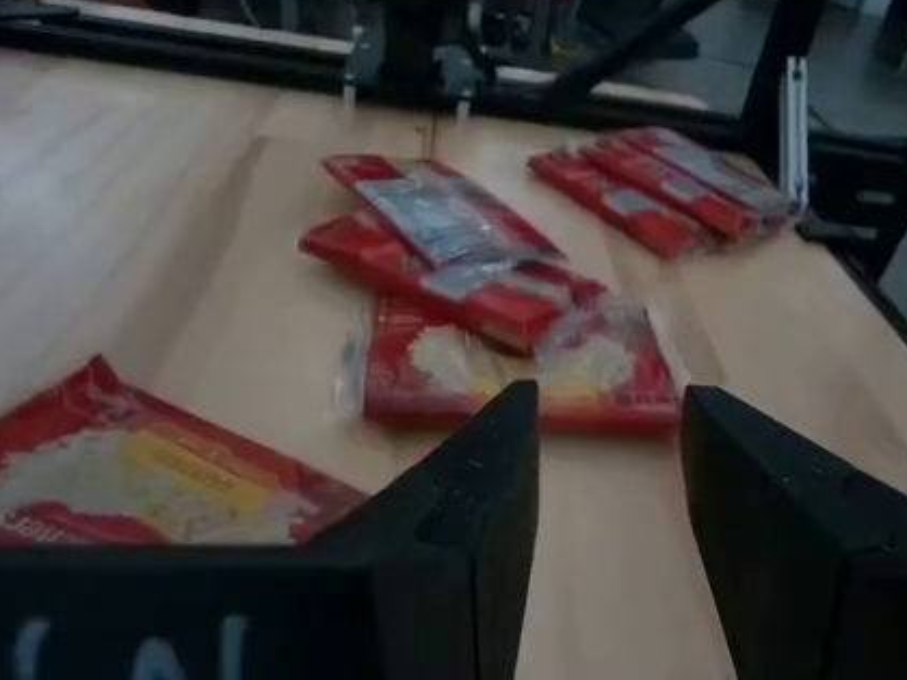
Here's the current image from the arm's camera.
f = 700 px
Please report the distance between the lens and the red popcorn bag at pixel (635, 213).
The z-distance from the camera to the red popcorn bag at pixel (635, 213) is 52.2 centimetres.
gripper has to go left to reach the red popcorn bag at pixel (635, 213)?
No.
